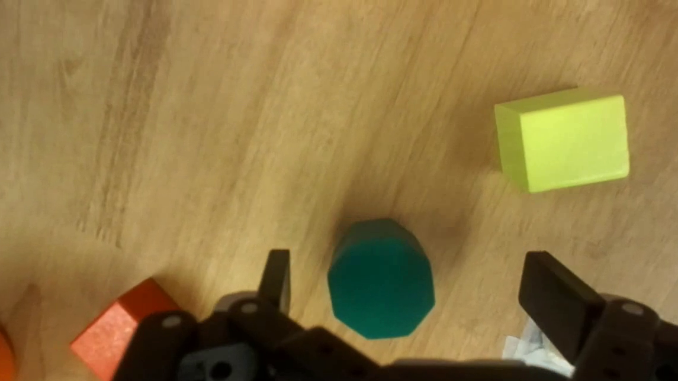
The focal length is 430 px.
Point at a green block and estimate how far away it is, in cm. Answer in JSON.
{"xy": [382, 289], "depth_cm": 15.0}
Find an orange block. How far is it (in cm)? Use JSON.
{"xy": [112, 334], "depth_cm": 17.7}
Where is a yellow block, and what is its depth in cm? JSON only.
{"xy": [575, 141], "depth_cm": 14.7}
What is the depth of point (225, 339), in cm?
11.1
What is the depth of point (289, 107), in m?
0.182
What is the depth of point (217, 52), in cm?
18.1
